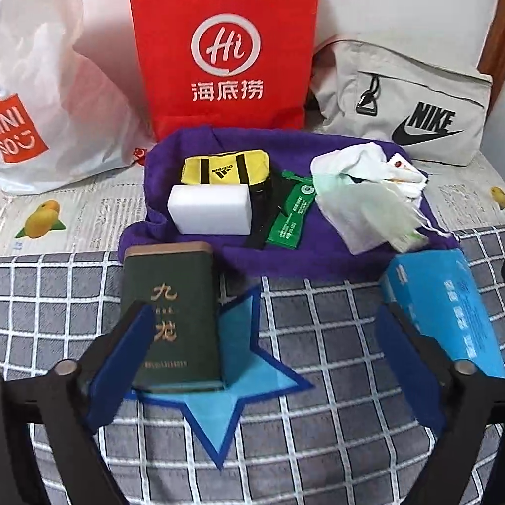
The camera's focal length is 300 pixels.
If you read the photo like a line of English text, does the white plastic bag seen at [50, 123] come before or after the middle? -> before
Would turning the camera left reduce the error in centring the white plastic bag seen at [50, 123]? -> yes
